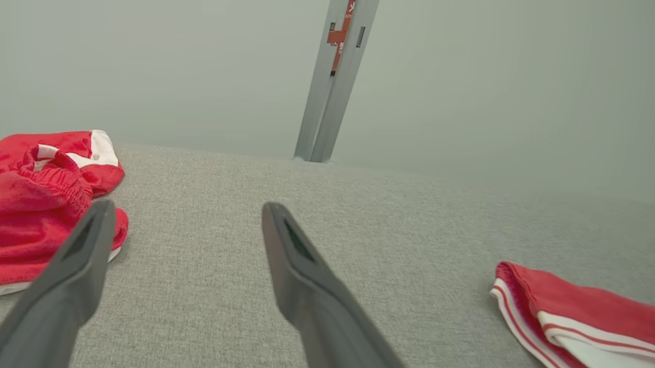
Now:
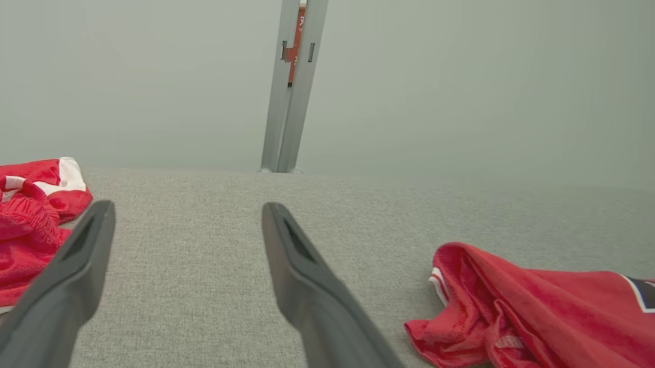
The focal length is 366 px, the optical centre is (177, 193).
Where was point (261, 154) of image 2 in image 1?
[296, 139]
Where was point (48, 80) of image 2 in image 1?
[82, 50]
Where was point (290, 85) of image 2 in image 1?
[333, 74]
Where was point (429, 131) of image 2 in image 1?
[479, 130]
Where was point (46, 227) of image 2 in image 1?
[80, 202]
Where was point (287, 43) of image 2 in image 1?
[335, 26]
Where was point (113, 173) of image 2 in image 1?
[145, 149]
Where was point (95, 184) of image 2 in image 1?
[126, 160]
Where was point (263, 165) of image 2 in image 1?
[297, 152]
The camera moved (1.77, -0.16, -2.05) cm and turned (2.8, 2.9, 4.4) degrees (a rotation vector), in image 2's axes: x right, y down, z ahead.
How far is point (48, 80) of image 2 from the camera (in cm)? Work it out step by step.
Same point in image 1: (82, 50)
Lens distortion: small
Corrected for the turn = (82, 50) rotated by (-2.8, -2.9, -4.4) degrees = (54, 77)
Disparity in x = 54 - 48 = 6 px, too small to triangulate
Depth by eye ~ 73.2 cm
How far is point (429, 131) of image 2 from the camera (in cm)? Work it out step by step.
Same point in image 1: (479, 130)
Lens distortion: too large to triangulate
Depth by eye ~ 75.6 cm
